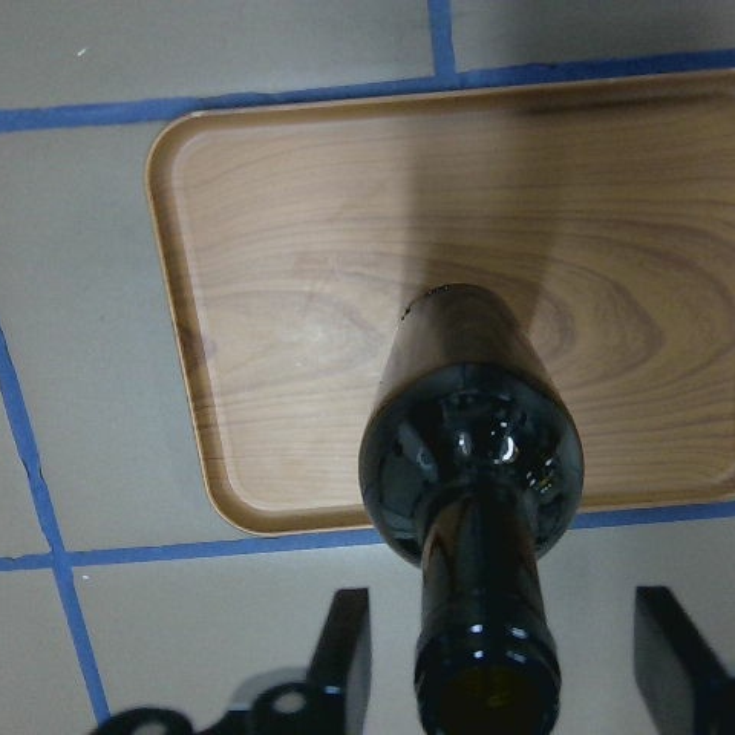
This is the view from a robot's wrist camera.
Looking at this frame, should the TCP go left to align with the tray located at (619, 207)? Yes or no?

No

How much distance separates the camera from the tray located at (619, 207)? Use a full sentence.

From where the picture was taken, the tray located at (619, 207) is about 352 mm away.

Is the tray located at (619, 207) higher or lower than the gripper's aim point in the wrist camera, and by what distance? Use a full sentence.

On the wrist cam picture, the tray located at (619, 207) is away from where the fingers aim, vertically, by 117 mm up.

